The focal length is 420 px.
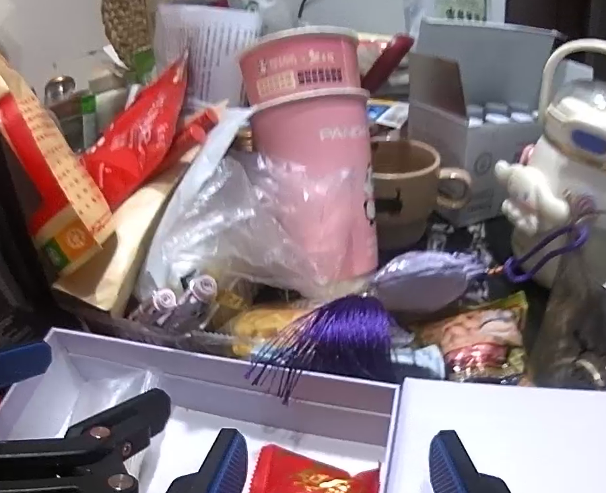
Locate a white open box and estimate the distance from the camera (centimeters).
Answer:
[213,371], 20.3 centimeters

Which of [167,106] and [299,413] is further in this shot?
[167,106]

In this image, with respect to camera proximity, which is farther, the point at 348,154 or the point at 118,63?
the point at 118,63

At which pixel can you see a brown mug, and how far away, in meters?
(408, 191), 0.312 meters

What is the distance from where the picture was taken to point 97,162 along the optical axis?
13.24 inches

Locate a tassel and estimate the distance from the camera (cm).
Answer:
(413,284), 21.4 cm

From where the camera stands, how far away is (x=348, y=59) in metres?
0.254

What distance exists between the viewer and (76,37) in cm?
48.6

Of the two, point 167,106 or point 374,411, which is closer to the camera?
point 374,411

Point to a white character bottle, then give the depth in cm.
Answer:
(582,157), 22.2 cm

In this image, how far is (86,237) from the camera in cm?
22.4

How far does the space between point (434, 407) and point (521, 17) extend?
365.9cm

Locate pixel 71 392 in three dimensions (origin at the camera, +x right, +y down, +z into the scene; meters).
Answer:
(-0.165, 0.093, 0.245)

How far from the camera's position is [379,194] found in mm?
310

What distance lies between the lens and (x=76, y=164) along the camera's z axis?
0.819 feet

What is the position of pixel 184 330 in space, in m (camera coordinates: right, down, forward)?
(-0.066, 0.044, 0.218)

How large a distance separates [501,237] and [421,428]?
10.21 inches

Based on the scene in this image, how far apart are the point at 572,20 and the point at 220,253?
12.188 feet

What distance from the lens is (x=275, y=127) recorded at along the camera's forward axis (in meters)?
0.243

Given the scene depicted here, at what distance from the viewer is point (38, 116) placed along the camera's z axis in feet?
0.732

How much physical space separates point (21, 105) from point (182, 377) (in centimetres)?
19.6
